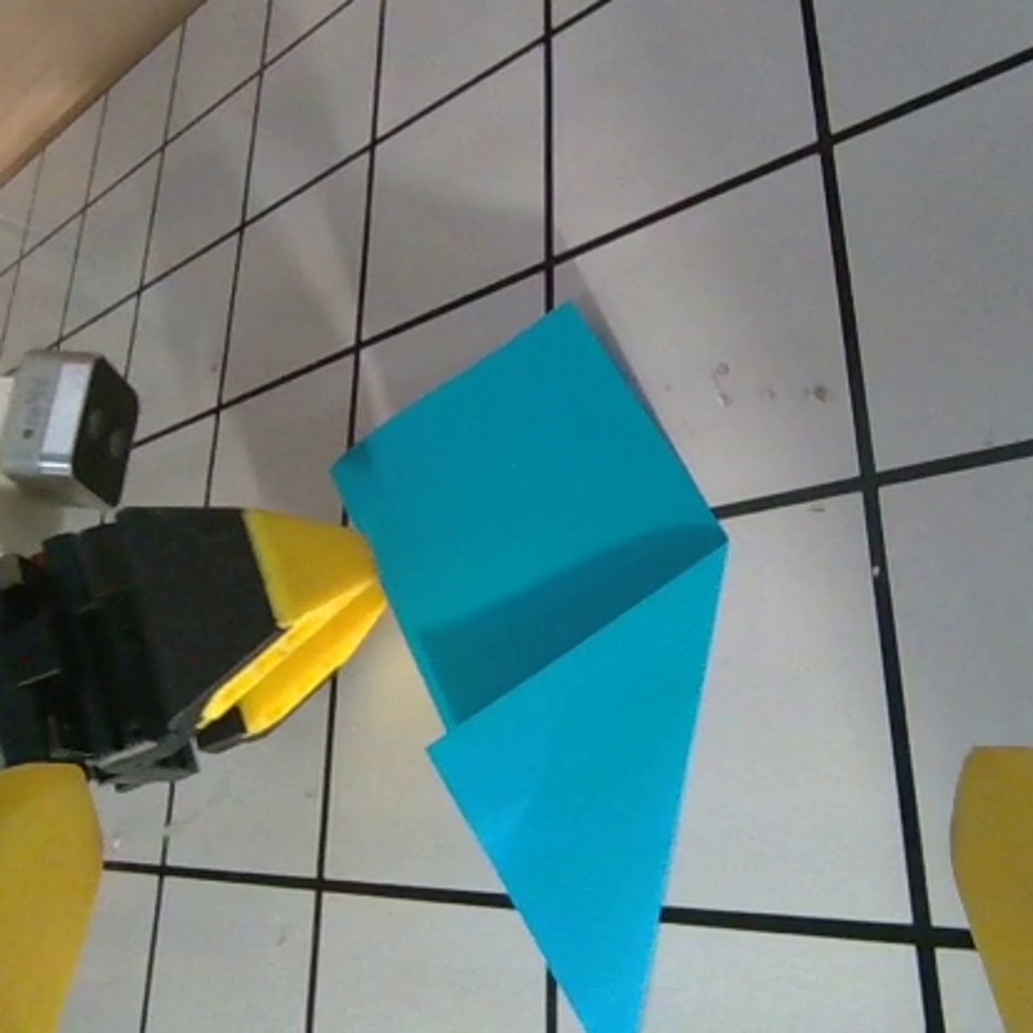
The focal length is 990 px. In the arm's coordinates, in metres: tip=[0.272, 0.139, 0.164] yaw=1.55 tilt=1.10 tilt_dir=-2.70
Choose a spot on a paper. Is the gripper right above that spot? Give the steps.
Paper: at (532, 515)
Going straight down, the gripper lands at: (1027, 859)
Offset right in the picture ≈ -0.111 m
Offset up in the picture ≈ 0.101 m
Picture right, in the arm's axes = (cos(yaw), sin(yaw)) = (cos(1.55), sin(1.55)) = (0.021, 1.000)
Picture up, in the arm's axes = (-sin(yaw), cos(yaw)) = (-1.000, 0.021)
Move = offset right × picture right + offset up × picture up = -0.111 × (0.021, 1.000) + 0.101 × (-1.000, 0.021) = (-0.103, -0.109) m
New position = tip + move = (0.272, 0.139) + (-0.103, -0.109) = (0.169, 0.030) m
Distance to move = √((-0.103)² + (-0.109)²) = 0.150 m
Lined up (within 0.02 m)? 0.150 ≥ 0.02, so no
